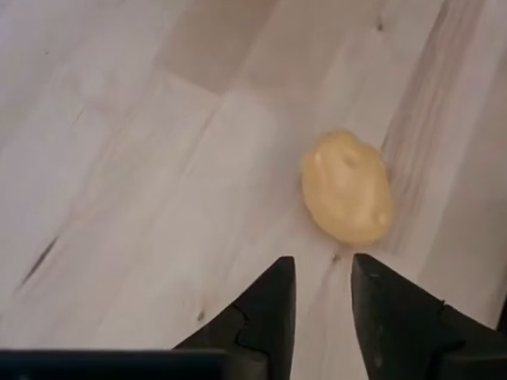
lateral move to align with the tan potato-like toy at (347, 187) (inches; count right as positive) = 0.9
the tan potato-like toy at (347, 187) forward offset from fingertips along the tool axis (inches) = 3.0
